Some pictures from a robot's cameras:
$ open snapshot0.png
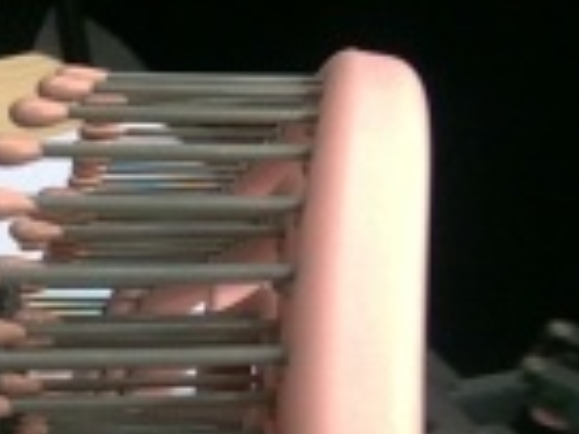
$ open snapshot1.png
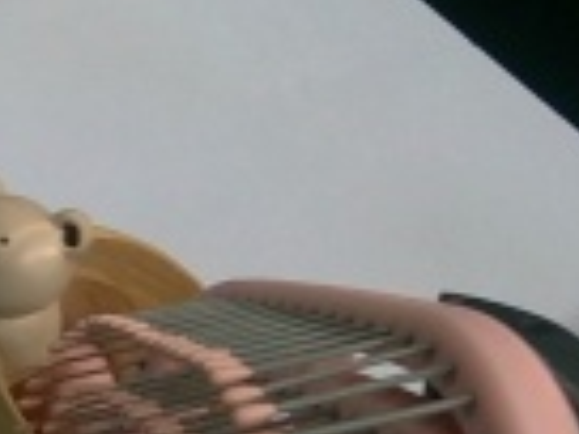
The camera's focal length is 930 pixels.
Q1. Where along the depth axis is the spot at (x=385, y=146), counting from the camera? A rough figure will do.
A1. 465 mm

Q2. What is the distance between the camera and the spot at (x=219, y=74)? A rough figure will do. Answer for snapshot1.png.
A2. 441 mm

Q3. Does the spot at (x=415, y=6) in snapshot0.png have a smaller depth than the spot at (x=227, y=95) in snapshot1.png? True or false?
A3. false

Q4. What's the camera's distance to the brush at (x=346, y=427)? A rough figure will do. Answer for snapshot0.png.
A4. 67 mm

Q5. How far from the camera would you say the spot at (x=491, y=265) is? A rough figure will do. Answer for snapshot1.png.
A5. 441 mm

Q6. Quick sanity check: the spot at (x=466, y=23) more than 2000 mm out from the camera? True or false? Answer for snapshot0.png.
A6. false

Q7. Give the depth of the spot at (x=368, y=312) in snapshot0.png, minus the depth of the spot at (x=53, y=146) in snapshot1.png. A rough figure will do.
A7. -284 mm

